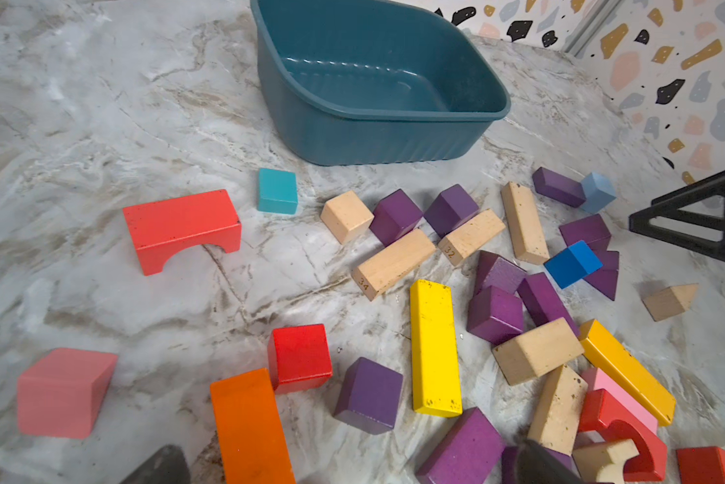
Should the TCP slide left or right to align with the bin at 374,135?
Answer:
right
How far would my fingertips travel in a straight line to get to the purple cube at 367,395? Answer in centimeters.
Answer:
9.5 centimeters
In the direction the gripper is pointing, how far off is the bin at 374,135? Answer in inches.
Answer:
8.7 inches
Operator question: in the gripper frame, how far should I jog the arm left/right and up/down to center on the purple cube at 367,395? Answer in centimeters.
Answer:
0.8 centimeters right, 5.7 centimeters down
